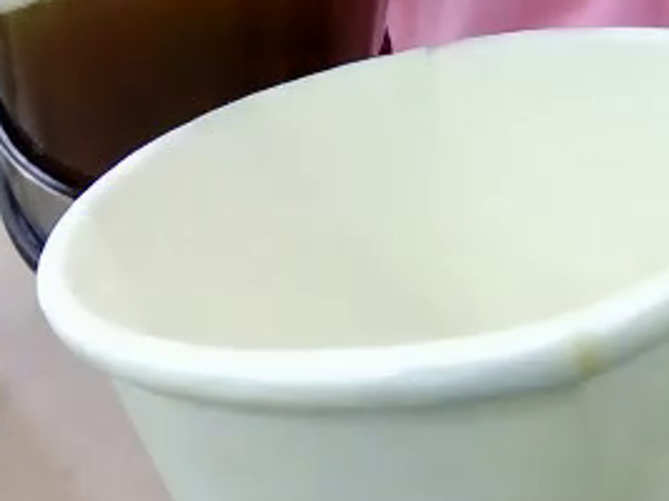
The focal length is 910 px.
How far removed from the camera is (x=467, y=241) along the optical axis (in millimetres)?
128

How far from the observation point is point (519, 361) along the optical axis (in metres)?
0.06

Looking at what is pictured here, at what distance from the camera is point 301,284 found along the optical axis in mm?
123

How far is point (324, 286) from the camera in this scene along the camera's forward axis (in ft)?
0.41

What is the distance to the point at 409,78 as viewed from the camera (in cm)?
12.3

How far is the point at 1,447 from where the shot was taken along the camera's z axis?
1.437 feet

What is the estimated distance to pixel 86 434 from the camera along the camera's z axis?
42.7 cm

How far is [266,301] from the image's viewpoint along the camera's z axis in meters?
0.12
